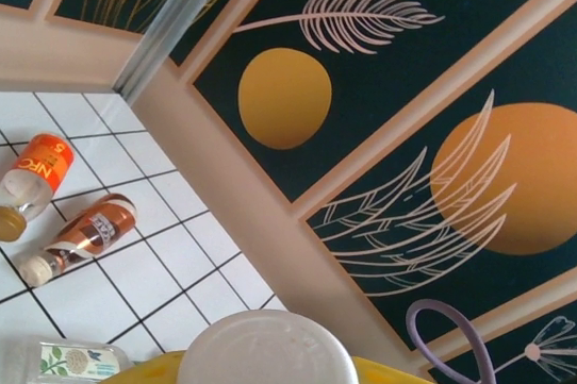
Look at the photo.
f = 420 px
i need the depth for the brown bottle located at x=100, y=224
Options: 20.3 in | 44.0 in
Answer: 20.3 in
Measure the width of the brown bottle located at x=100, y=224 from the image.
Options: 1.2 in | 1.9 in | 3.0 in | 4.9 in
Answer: 1.9 in
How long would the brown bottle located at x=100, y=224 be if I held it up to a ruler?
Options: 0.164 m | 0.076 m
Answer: 0.164 m
